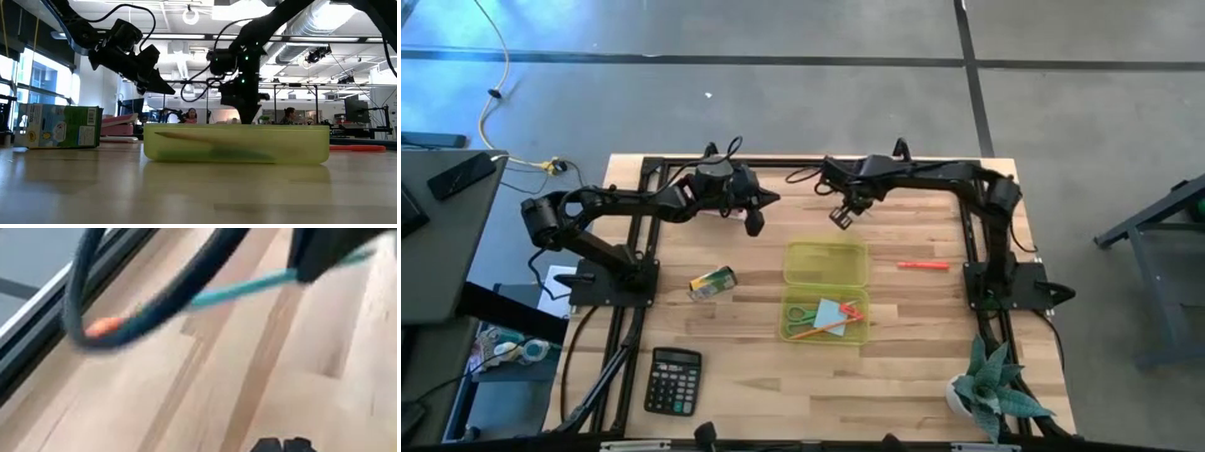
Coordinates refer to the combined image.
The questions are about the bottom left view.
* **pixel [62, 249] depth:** 210.8 cm.
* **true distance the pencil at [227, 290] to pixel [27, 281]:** 172.9 cm.
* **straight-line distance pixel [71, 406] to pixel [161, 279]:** 13.8 cm.
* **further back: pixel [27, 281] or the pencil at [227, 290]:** Pixel [27, 281].
